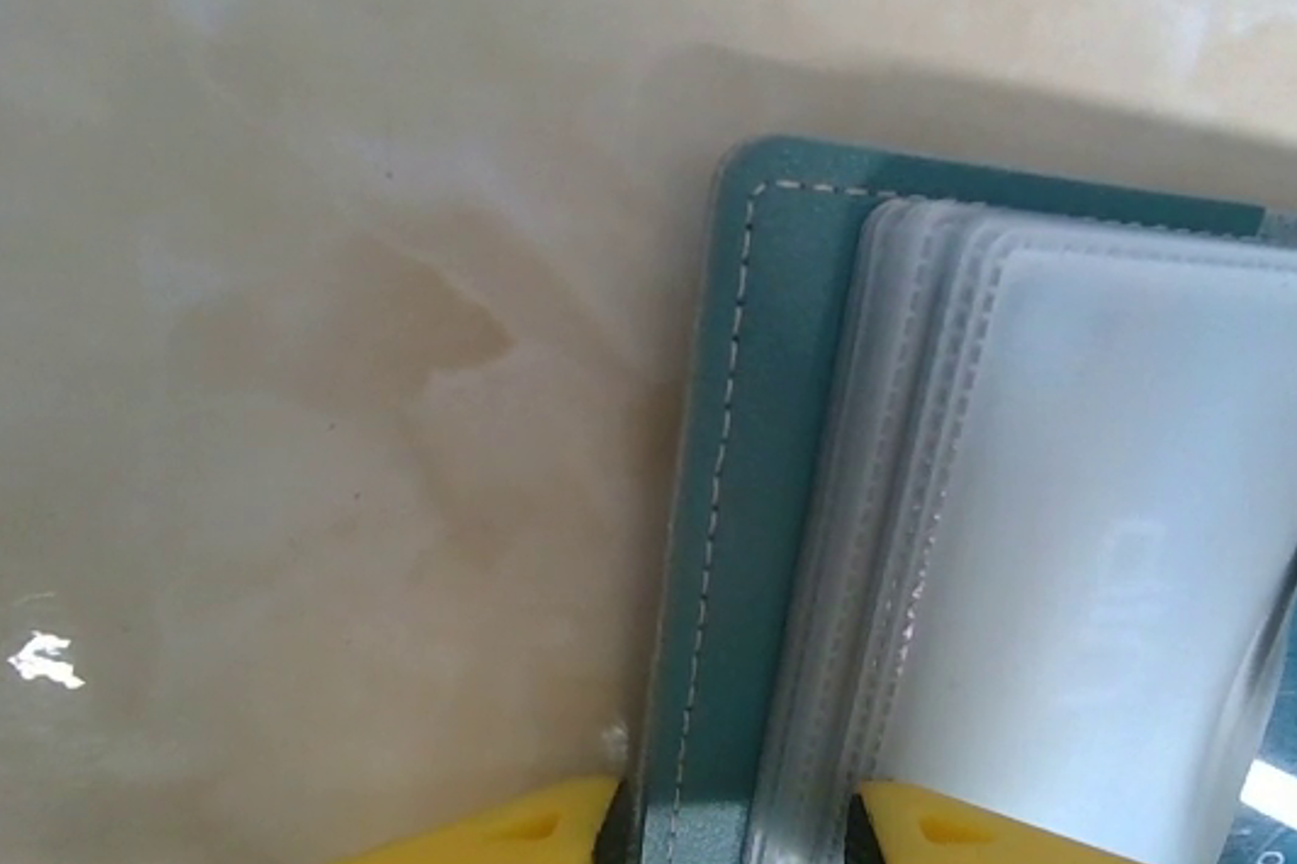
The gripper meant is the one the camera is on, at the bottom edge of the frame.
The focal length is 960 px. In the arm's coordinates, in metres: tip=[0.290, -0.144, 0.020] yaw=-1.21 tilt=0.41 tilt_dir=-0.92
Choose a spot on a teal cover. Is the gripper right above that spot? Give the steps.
Teal cover: pixel (697, 616)
Spot straight below the gripper: (741, 824)
Error right in the image ≈ -0.004 m
Error up in the image ≈ 0.022 m
Image right, in the arm's axes = (cos(yaw), sin(yaw)) = (cos(-1.21), sin(-1.21)) = (0.353, -0.936)
Image up, in the arm's axes = (-sin(yaw), cos(yaw)) = (0.936, 0.353)
Move = error right × image right + error up × image up = -0.004 × (0.353, -0.936) + 0.022 × (0.936, 0.353) = (0.019, 0.012) m
Target = tip + move = (0.290, -0.144) + (0.019, 0.012) = (0.309, -0.132) m
Distance to move = √(0.019² + 0.012²) = 0.022 m
Lined up (within 0.02 m)? 0.022 ≥ 0.02, so no
